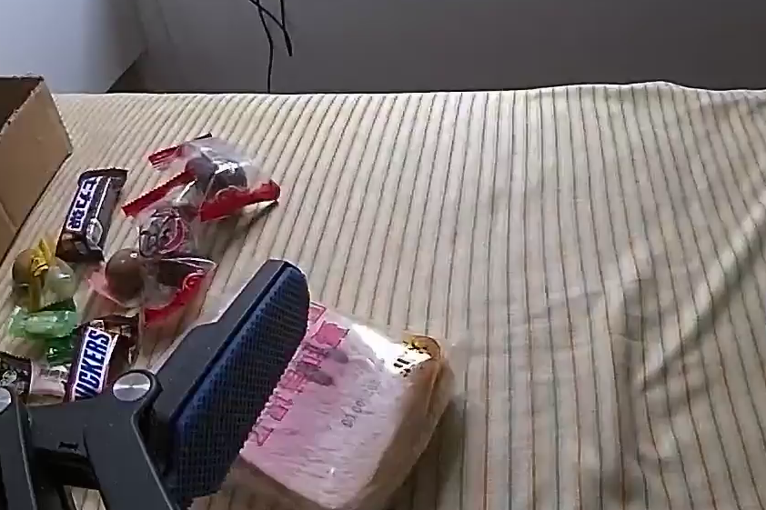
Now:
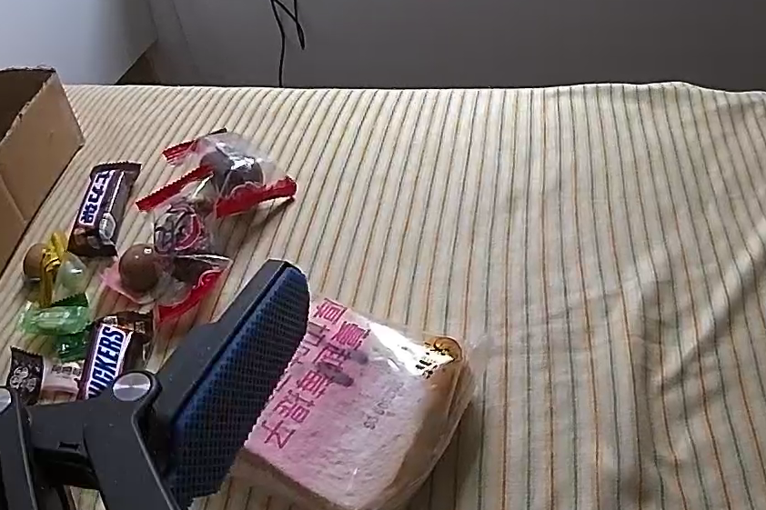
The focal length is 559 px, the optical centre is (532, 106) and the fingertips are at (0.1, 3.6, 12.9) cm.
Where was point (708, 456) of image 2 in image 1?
[692, 454]
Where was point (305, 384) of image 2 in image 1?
[284, 383]
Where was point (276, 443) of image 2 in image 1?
[255, 441]
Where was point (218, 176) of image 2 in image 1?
[202, 180]
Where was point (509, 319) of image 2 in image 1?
[491, 319]
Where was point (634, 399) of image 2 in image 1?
[617, 397]
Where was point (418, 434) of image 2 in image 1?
[398, 432]
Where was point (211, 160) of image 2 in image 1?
[196, 165]
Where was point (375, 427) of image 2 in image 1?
[353, 426]
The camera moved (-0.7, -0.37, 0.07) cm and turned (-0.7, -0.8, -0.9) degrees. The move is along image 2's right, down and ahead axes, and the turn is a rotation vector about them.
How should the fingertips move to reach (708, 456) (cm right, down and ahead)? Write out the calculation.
Match in image 1: (692, 454)
Lens distortion: too large to triangulate
Depth ≈ 18.9 cm
Right of the camera ≈ 7.3 cm
Down from the camera ≈ 14.5 cm
From the fingertips = (right, down, depth) - fingertips = (7.3, 14.5, 18.9) - (0.1, 3.6, 12.9) = (7.2, 10.9, 6.0) cm
Would the fingertips close on that exact spot? no
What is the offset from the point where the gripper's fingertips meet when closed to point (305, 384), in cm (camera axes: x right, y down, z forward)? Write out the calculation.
Match in image 1: (284, 383)
Lens distortion: too large to triangulate
Depth ≈ 18.0 cm
Right of the camera ≈ -8.6 cm
Down from the camera ≈ 10.5 cm
From the fingertips = (right, down, depth) - fingertips = (-8.6, 10.5, 18.0) - (0.1, 3.6, 12.9) = (-8.7, 6.9, 5.1) cm
Would the fingertips close on that exact spot? no
